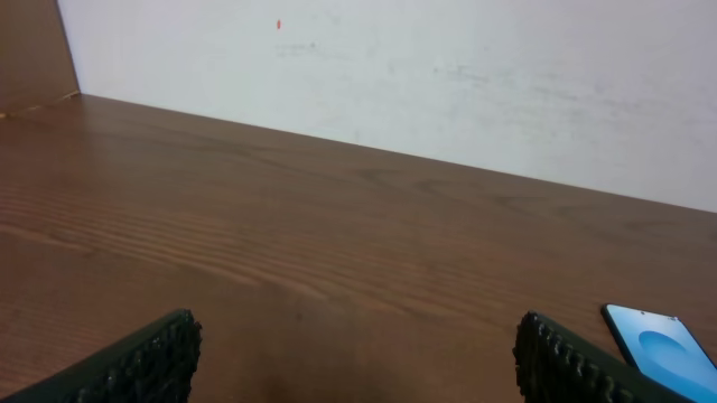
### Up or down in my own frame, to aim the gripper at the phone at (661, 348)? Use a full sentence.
In the gripper frame, pointing straight at the phone at (661, 348) requires the gripper to move down.

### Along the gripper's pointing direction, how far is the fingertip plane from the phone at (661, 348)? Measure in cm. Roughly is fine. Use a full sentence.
Only counting the approach direction, the phone at (661, 348) is forward of the fingertip plane by 16 cm.

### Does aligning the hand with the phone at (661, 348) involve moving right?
Yes.

